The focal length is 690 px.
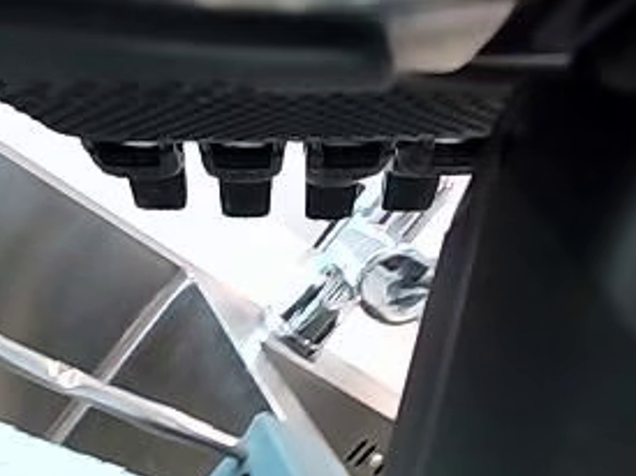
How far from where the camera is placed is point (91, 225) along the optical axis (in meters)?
0.35

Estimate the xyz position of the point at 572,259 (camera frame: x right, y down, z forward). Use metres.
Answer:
(0.018, 0.002, 0.051)

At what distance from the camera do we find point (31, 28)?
0.05 meters

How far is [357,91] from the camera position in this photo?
6.1cm

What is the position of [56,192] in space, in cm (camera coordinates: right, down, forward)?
(-13.0, -2.2, 33.6)

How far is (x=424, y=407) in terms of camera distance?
6.4 centimetres

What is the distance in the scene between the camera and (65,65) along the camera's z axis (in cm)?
5.7

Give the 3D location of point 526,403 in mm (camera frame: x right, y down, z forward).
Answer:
(16, 13, 53)

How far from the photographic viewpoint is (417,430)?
65 millimetres

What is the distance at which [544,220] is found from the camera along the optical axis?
54mm

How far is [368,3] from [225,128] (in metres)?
0.03

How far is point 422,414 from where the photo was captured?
0.211 ft

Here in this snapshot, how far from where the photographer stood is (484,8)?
0.170 feet

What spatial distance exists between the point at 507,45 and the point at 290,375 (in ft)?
1.13

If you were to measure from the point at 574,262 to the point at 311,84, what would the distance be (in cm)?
2.4
